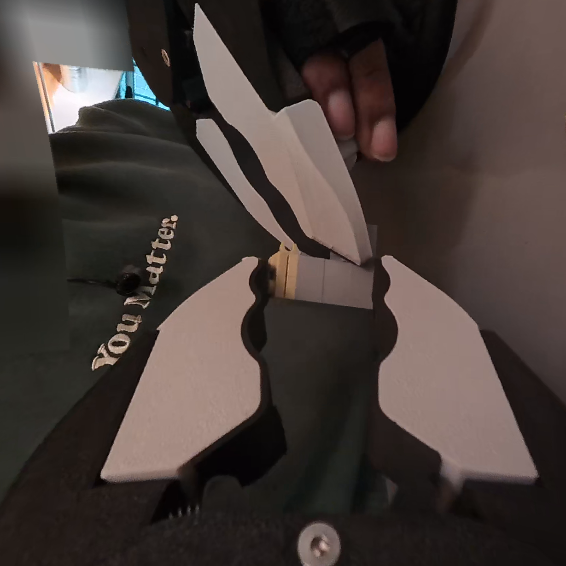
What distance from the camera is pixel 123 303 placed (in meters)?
0.253

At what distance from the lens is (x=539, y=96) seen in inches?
5.98

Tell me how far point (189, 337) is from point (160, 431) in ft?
0.086

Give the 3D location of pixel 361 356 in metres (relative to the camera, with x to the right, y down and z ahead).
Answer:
(0.049, 0.046, 0.226)

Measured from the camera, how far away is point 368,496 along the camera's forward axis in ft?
0.691

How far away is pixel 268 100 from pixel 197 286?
6.77 inches

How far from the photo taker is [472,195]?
18.3 centimetres

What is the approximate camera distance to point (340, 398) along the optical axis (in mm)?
215

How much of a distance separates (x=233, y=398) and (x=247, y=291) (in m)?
0.039

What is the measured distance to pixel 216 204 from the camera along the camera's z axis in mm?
301

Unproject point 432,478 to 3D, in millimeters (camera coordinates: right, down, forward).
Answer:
(26, 34, 62)

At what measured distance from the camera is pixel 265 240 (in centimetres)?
28.0

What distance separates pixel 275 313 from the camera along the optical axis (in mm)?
248

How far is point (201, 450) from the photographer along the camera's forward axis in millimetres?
67

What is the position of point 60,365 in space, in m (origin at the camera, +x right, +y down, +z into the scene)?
(-0.129, 0.049, 0.232)
